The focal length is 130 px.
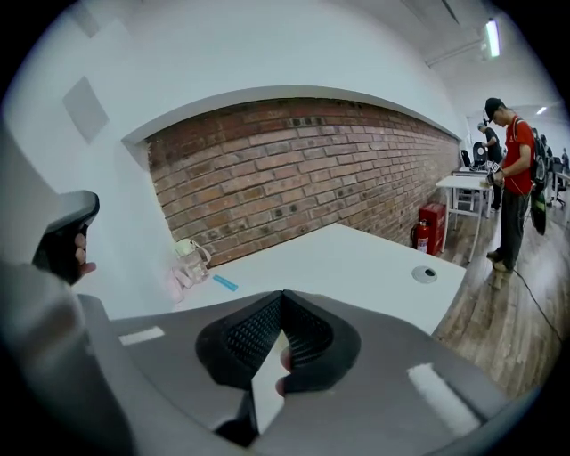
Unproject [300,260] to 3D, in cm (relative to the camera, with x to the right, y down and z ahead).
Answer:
(6.1, 12.7, 47.3)

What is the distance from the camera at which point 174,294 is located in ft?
1.22

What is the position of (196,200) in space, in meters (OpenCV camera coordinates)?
(-0.381, -0.107, 0.522)

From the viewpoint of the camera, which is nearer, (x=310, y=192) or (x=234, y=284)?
(x=234, y=284)

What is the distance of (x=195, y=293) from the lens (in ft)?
1.36

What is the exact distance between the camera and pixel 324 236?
0.60 m

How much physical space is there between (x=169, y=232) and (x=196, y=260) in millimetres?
207

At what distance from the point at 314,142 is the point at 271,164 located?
0.26 metres

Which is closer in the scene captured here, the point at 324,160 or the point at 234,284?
the point at 234,284

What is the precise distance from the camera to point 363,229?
0.80 m

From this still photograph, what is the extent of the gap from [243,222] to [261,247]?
0.15 metres

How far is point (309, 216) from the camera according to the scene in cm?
67.9

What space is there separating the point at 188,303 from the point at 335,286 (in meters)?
0.48

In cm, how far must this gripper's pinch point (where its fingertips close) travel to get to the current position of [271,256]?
46.0

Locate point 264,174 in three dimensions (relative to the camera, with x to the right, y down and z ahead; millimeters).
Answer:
(-85, -232, 582)

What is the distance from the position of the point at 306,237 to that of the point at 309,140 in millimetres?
489

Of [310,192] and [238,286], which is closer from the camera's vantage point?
[238,286]

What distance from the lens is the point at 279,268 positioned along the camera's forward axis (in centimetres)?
46.3

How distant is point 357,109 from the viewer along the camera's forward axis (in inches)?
25.04

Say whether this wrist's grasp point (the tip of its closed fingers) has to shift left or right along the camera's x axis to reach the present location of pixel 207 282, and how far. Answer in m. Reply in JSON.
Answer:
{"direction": "left", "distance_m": 0.295}

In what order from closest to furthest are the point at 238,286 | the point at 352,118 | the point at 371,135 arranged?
the point at 238,286, the point at 352,118, the point at 371,135

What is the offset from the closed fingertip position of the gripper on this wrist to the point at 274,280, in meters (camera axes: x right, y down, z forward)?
(-0.021, 0.122, 0.295)

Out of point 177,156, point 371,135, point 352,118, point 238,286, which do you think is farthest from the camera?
point 371,135

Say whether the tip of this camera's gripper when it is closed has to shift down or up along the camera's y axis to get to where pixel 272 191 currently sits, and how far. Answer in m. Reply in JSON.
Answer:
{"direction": "up", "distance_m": 0.207}

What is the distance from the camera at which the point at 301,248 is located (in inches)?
22.08

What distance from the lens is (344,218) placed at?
74.2 cm

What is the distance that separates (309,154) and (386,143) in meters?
0.68
